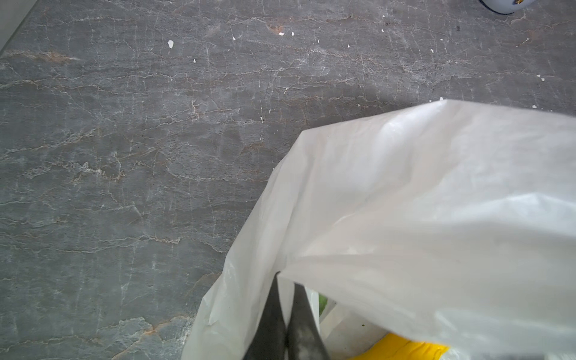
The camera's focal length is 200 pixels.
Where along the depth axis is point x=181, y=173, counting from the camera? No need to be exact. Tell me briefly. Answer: The distance between the lens and point x=181, y=173 is 0.20 metres.
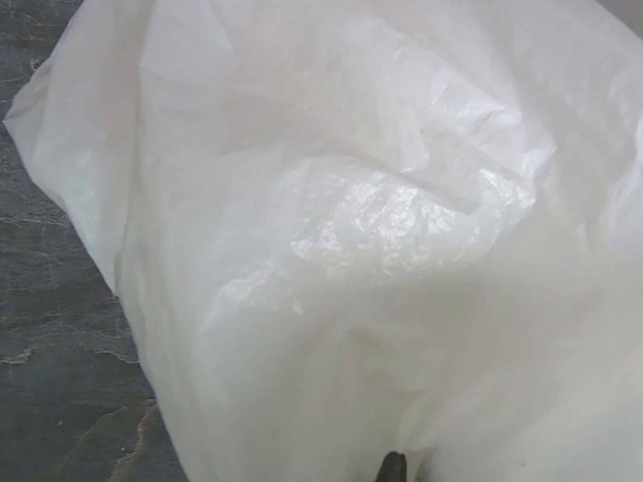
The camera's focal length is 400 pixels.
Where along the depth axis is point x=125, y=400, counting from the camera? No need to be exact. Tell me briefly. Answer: The distance between the lens and point x=125, y=400 is 0.19 metres.
